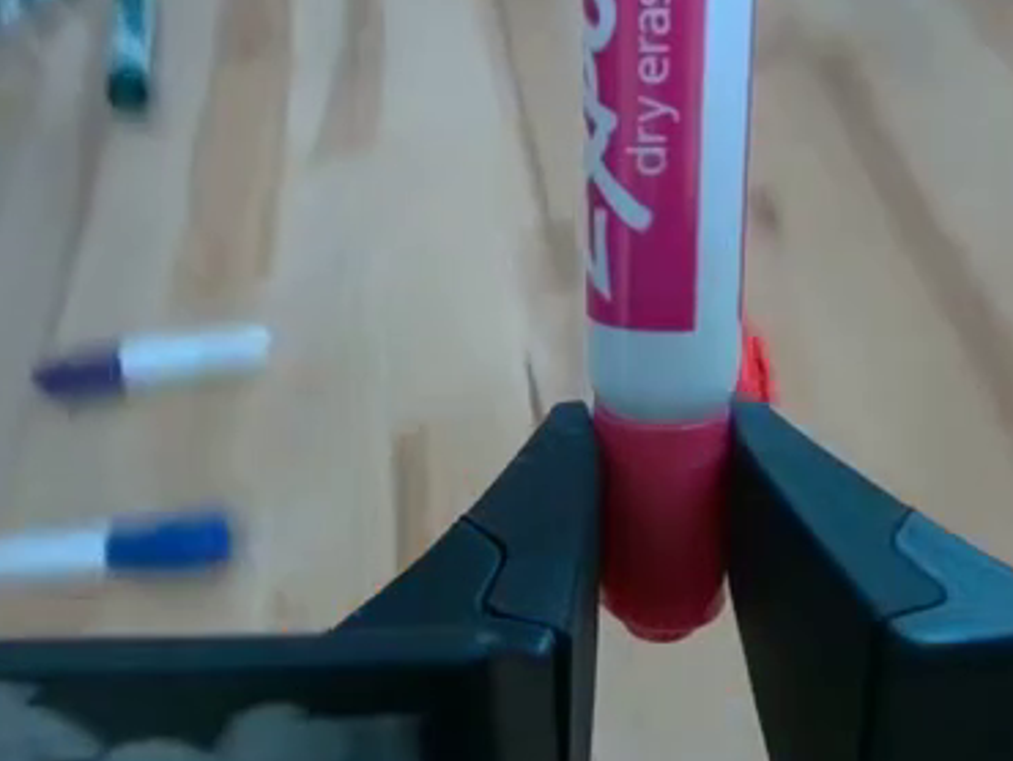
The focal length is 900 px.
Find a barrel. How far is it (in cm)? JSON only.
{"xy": [669, 61], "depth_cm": 8.2}
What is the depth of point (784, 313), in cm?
26.3
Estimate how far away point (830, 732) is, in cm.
7.1
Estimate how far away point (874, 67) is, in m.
0.313
